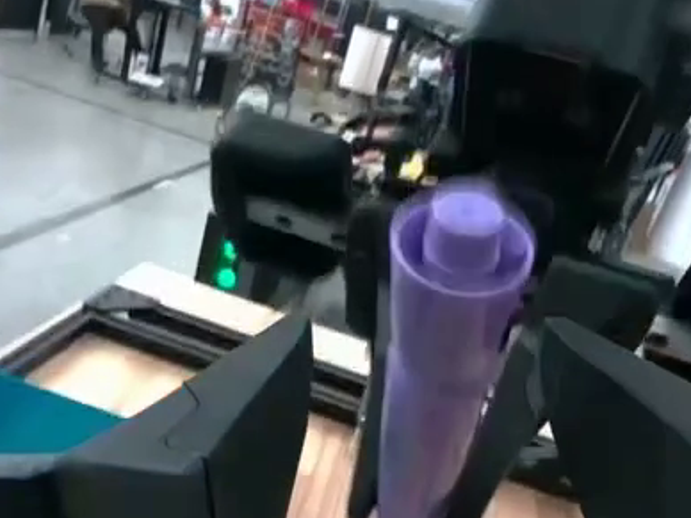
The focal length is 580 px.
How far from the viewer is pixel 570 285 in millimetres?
148

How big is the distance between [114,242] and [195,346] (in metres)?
2.272

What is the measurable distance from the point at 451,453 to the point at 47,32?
20.074 ft

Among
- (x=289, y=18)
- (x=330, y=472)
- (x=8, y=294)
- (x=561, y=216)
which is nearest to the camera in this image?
(x=561, y=216)

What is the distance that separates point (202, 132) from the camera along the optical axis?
480.9 centimetres

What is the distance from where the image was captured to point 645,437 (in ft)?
0.234

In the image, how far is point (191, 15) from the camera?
4.918 meters

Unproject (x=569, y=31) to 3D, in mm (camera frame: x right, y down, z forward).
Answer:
(57, -58, 141)

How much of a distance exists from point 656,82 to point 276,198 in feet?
0.385

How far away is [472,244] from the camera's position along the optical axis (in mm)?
76

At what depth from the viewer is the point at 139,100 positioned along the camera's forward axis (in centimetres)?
504.8

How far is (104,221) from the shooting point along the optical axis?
2874mm

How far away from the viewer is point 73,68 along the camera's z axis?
17.823ft

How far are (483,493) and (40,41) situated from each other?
21.094ft

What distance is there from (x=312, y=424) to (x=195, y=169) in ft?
11.606

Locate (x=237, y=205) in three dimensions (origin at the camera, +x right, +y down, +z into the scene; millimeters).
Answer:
(-35, -18, 195)

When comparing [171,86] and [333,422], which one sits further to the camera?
[171,86]

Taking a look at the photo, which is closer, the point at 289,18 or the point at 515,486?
the point at 515,486

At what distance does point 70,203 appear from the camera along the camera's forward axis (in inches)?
115.89

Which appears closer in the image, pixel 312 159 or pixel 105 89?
pixel 312 159

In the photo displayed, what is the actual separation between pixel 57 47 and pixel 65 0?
61.4 cm

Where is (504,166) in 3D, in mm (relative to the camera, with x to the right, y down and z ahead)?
(50, -29, 177)

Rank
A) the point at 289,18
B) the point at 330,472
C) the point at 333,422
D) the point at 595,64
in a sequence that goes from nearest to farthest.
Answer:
1. the point at 595,64
2. the point at 330,472
3. the point at 333,422
4. the point at 289,18
